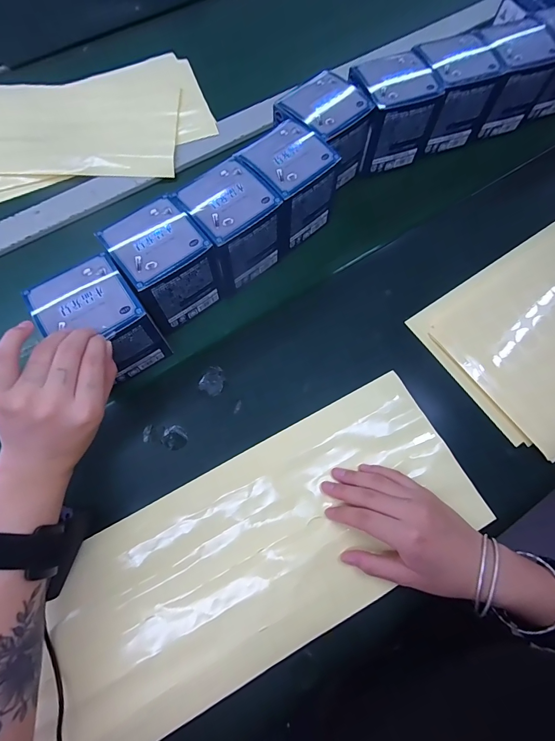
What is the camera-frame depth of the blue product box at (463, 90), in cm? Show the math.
Edges: (458, 35), (458, 147)
Real size across the line of sight ~ 14.0 cm
Size in the image = 147 - 35 = 112 px
Focal length ~ 350 px
Depth = focal length * real size / size in the image = 350 * 14.0 / 112 = 43.8 cm
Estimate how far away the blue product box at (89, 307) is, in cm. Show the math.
Edges: (61, 273), (130, 378)
Real size across the line of sight ~ 12.1 cm
Size in the image = sqrt((130 - 61)**2 + (378 - 273)**2) = 126 px
Depth = focal length * real size / size in the image = 350 * 12.1 / 126 = 33.6 cm
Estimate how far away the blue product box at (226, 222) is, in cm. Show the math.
Edges: (212, 167), (268, 269)
Real size across the line of sight ~ 12.5 cm
Size in the image = sqrt((268 - 212)**2 + (269 - 167)**2) = 116 px
Depth = focal length * real size / size in the image = 350 * 12.5 / 116 = 37.7 cm
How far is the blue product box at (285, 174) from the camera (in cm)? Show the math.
Edges: (273, 128), (321, 228)
Real size across the line of sight ~ 12.4 cm
Size in the image = sqrt((321 - 273)**2 + (228 - 128)**2) = 111 px
Depth = focal length * real size / size in the image = 350 * 12.4 / 111 = 39.1 cm
